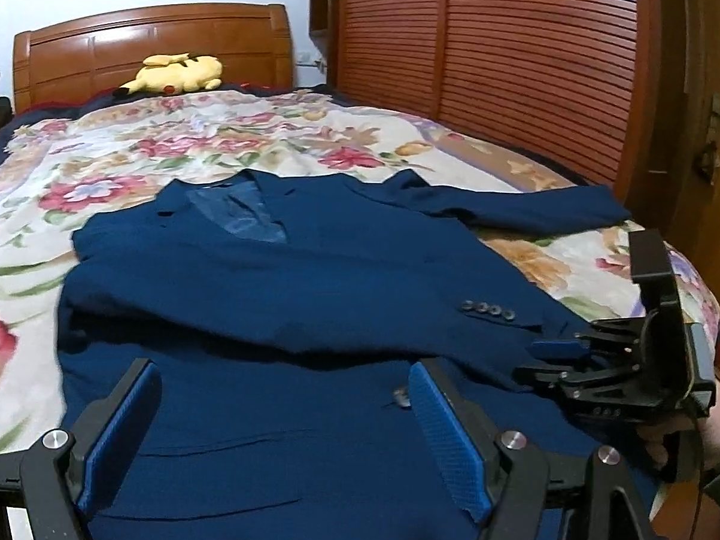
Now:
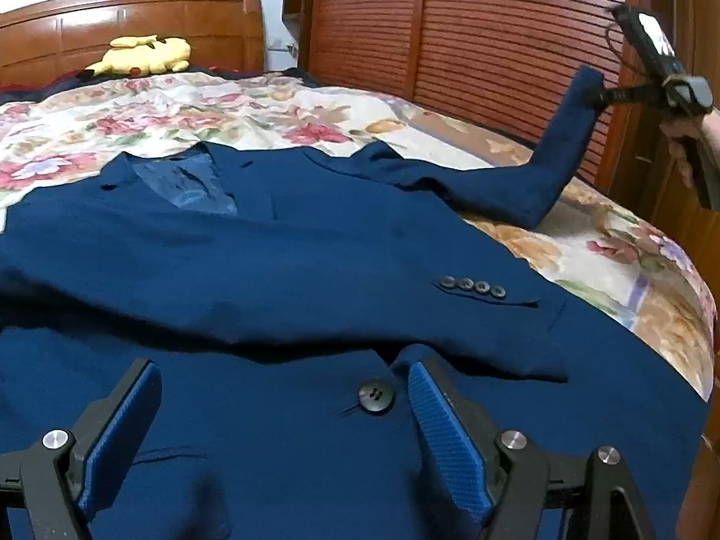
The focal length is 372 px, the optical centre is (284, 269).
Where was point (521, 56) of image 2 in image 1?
[540, 76]
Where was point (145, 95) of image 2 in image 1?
[180, 113]
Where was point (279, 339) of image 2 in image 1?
[334, 351]
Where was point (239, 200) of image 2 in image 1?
[287, 228]
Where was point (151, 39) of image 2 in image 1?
[183, 57]
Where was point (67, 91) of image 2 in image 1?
[103, 109]
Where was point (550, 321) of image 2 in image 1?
[553, 335]
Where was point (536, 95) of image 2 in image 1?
[555, 113]
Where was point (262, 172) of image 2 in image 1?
[305, 199]
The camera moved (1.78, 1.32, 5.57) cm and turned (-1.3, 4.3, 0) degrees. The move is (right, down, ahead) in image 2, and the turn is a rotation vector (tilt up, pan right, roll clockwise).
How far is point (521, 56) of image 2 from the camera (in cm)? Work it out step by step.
Same point in image 1: (540, 76)
Lens distortion: too large to triangulate
Depth ≈ 63.0 cm
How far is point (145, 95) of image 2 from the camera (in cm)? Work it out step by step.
Same point in image 1: (180, 113)
Lens distortion: too large to triangulate
Depth ≈ 110.5 cm
